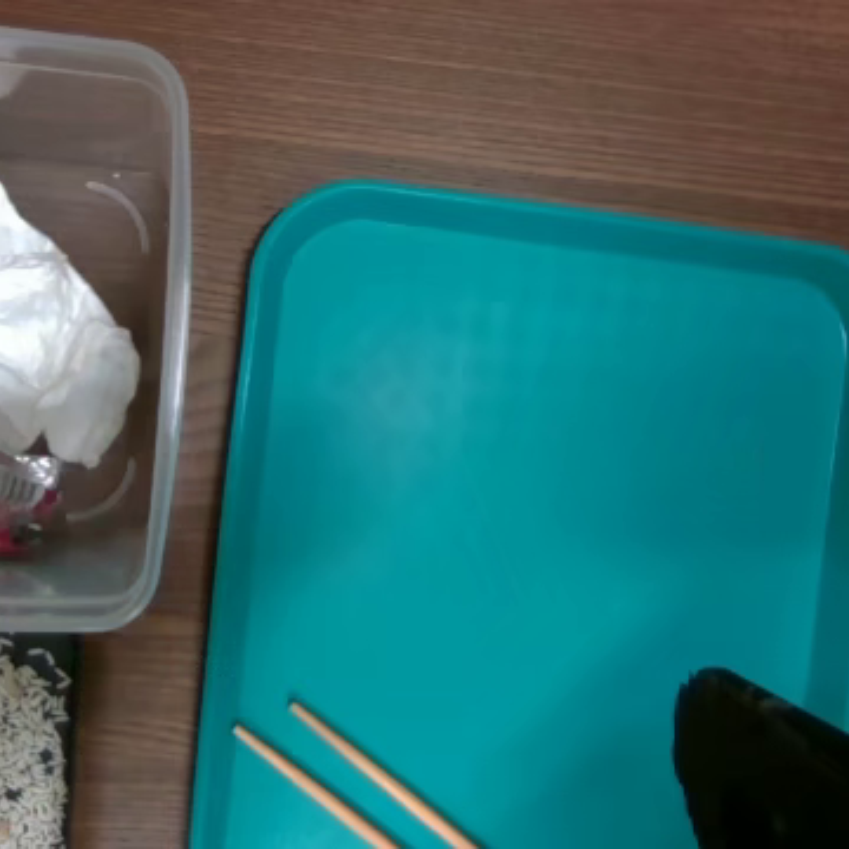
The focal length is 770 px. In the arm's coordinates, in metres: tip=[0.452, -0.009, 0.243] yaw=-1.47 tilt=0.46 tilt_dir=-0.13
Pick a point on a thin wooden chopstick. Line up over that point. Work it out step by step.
Thin wooden chopstick: pixel (328, 734)
Going straight down, the gripper lands at: (247, 499)
Offset right in the image ≈ 0.038 m
Offset up in the image ≈ -0.106 m
Image right, in the arm's axes = (cos(yaw), sin(yaw)) = (cos(-1.47), sin(-1.47)) = (0.101, -0.995)
Image up, in the arm's axes = (-sin(yaw), cos(yaw)) = (0.995, 0.101)
Move = offset right × image right + offset up × image up = 0.038 × (0.101, -0.995) + (-0.106) × (0.995, 0.101) = (-0.102, -0.049) m
Goal = tip + move = (0.452, -0.009) + (-0.102, -0.049) = (0.350, -0.058) m
Length of the move = √((-0.102)² + (-0.049)²) = 0.113 m
Lined up already (within 0.02 m)? 0.113 ≥ 0.02, so no
